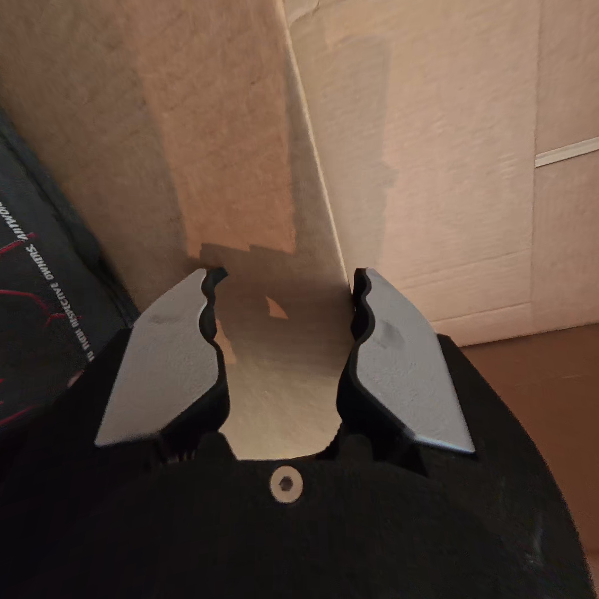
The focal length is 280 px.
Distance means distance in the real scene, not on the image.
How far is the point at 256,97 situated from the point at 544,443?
36.2 centimetres

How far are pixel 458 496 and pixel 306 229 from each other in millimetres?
96

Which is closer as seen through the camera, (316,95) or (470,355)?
(316,95)

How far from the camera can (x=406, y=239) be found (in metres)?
0.317

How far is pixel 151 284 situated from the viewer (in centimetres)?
16.2

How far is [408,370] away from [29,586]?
0.081m

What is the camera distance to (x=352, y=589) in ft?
0.134

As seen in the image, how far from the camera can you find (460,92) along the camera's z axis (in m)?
0.254

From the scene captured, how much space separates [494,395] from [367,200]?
262mm

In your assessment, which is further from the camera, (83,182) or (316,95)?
(316,95)

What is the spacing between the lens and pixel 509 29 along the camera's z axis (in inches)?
9.21

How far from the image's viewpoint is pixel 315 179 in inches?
4.27

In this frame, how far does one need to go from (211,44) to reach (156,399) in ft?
0.391

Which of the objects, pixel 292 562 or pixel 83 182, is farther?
pixel 83 182

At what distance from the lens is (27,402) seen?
5.38 inches

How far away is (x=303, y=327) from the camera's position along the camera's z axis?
14.3 cm

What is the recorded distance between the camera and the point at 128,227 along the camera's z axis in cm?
14.8

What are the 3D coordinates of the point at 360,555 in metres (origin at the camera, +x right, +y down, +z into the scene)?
(0.009, 0.038, 0.044)

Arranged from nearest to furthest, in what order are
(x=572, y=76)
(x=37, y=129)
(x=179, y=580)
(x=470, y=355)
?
1. (x=179, y=580)
2. (x=37, y=129)
3. (x=572, y=76)
4. (x=470, y=355)

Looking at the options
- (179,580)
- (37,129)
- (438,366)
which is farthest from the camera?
(37,129)

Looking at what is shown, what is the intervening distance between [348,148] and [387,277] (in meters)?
0.150

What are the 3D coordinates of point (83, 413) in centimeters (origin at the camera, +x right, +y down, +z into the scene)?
(-5.0, 2.6, 6.3)

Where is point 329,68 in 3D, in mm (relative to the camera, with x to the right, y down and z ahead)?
(27, -212, 248)
